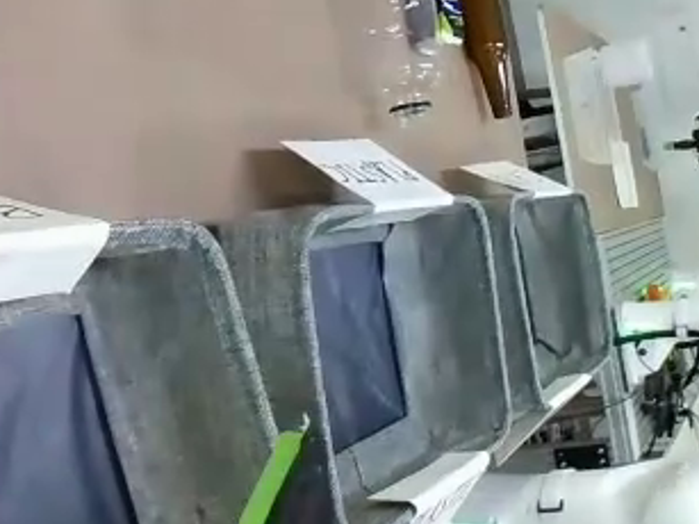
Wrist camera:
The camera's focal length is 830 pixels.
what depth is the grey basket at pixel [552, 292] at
Roughly 1040 millimetres.
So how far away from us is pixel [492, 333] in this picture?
About 734 millimetres from the camera.
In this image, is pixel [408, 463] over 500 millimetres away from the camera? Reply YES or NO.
YES.
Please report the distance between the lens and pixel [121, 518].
Looks like 459 millimetres.
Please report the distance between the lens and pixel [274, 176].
The camera is 645 millimetres from pixel [274, 176].
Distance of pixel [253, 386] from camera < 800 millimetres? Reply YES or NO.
YES.
